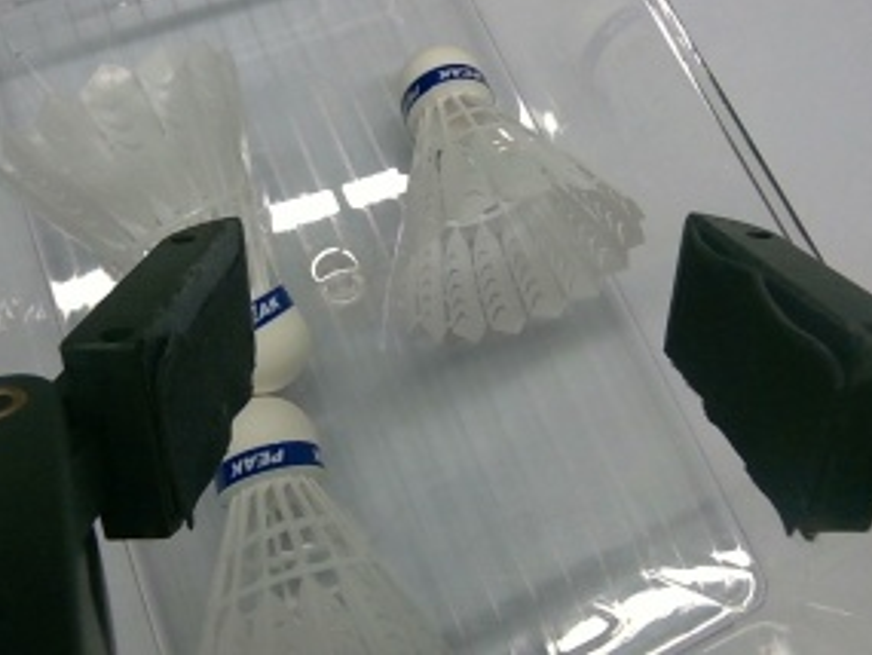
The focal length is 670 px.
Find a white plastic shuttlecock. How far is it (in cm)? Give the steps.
Location: (521, 228)
Edge pixels: (389, 308), (539, 139)
Size in the image = sqrt((539 - 389)**2 + (308 - 139)**2) = 226 px
Actual size ~ 6.3 cm
Depth = focal length * actual size / size in the image = 670 * 6.3 / 226 = 18.7 cm
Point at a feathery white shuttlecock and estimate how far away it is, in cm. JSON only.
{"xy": [126, 166], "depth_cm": 14.0}
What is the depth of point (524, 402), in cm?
18.9
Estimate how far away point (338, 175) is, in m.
0.203
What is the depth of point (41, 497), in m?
0.059
